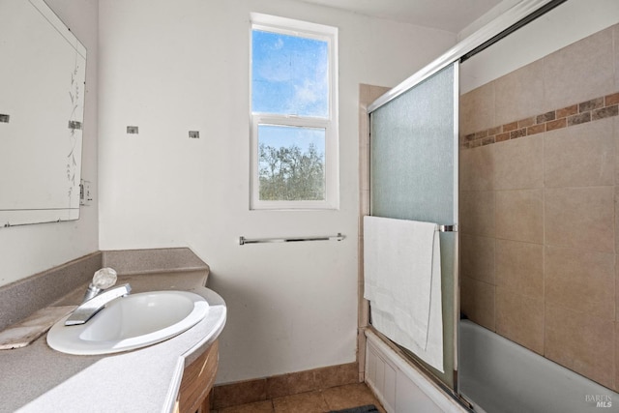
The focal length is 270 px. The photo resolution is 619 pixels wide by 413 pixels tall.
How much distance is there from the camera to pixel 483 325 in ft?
5.82

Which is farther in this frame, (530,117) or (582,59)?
(530,117)

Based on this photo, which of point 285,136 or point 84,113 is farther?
point 285,136

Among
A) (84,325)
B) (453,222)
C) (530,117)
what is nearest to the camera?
(84,325)

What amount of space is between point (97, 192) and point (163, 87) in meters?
0.66

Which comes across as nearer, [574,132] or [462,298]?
[574,132]

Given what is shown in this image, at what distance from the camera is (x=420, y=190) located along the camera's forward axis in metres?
1.33

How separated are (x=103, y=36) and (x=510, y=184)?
7.80 feet

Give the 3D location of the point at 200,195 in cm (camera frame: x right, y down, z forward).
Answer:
(-61, -6, 154)

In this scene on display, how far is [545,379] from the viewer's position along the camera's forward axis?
1374 mm

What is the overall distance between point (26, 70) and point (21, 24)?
0.13 meters

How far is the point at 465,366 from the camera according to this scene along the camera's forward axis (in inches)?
68.2

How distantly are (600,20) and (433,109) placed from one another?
2.69 ft

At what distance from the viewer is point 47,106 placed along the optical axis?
0.99m

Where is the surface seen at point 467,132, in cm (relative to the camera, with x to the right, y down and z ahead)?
(111, -51, 191)

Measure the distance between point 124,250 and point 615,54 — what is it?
2.46 metres

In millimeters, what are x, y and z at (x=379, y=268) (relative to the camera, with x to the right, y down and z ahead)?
(403, 356, 1573)

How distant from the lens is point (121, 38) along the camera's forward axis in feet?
4.70

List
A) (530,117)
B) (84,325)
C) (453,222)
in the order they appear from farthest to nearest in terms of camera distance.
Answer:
(530,117) > (453,222) > (84,325)

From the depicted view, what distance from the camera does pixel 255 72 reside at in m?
1.70

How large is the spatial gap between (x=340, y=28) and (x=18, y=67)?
1.61 metres

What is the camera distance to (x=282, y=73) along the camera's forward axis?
1758 mm

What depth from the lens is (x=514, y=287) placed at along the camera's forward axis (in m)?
1.59
